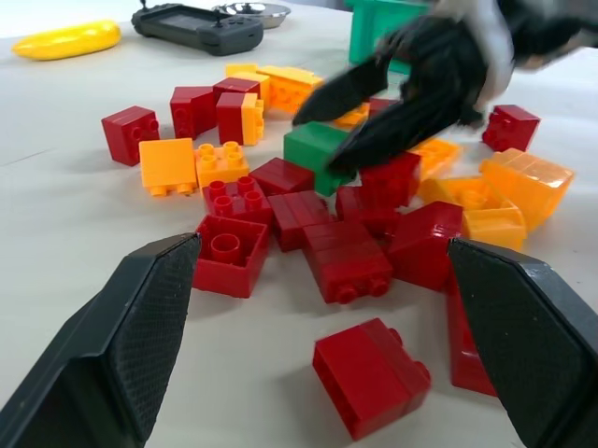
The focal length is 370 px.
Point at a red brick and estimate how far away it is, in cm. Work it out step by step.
Pixel: (371, 374)
Edges: (329, 395), (407, 352)
Size in the image = √((407 − 329)² + (395 − 352)²) = 89 px
True size ≈ 3.4 cm
Distance = focal length × true size / size in the image = 370 × 3.4 / 89 = 14.1 cm
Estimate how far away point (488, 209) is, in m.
0.20
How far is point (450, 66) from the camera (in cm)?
18.3
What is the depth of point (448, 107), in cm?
19.3
